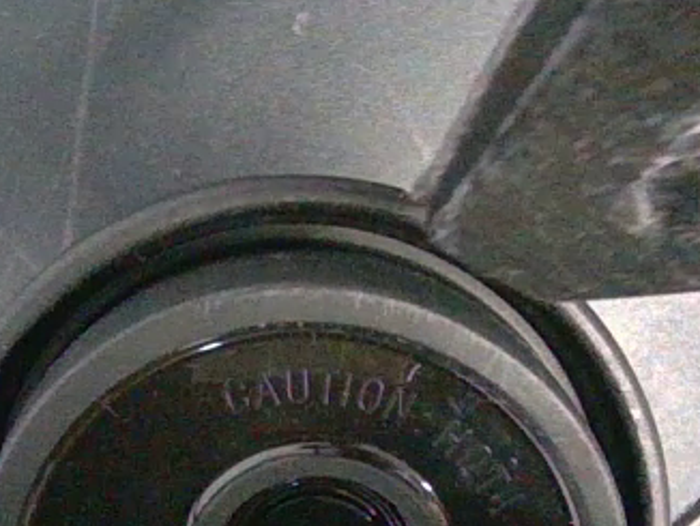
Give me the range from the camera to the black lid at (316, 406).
85 mm or so.
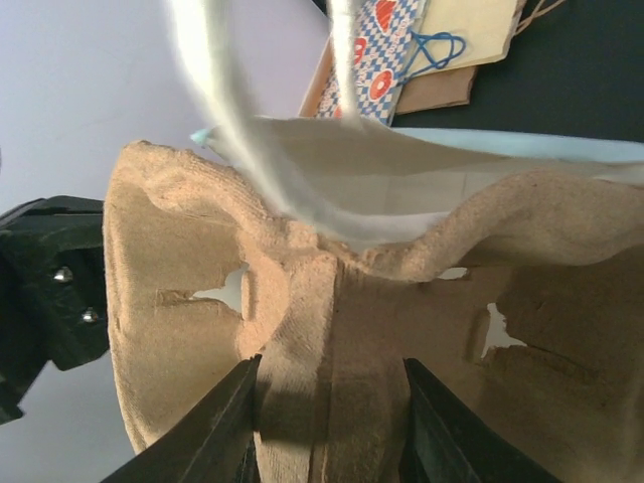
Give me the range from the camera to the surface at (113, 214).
120 mm or so.
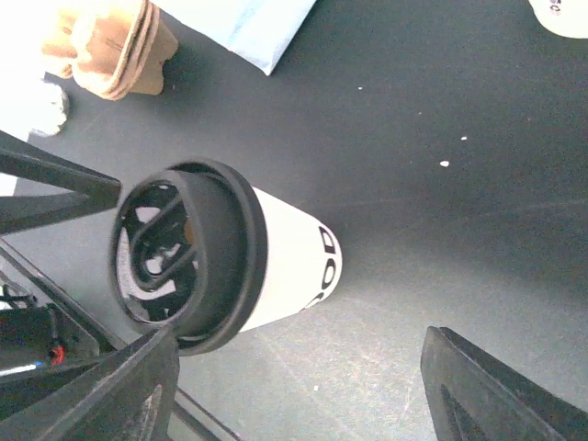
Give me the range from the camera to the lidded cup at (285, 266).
167 mm or so.
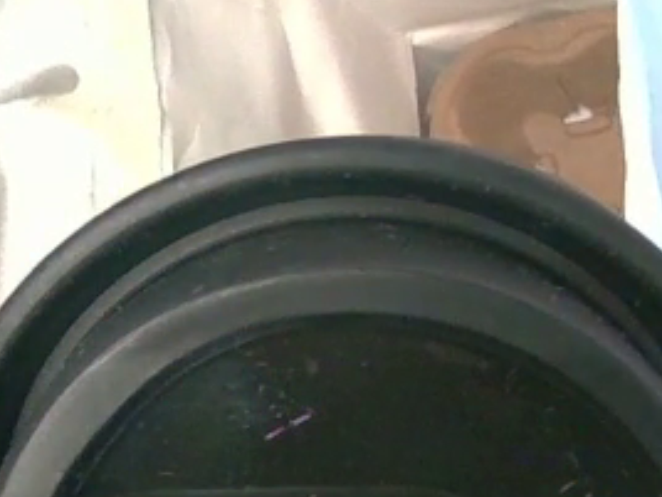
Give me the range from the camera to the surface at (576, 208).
92 mm or so.
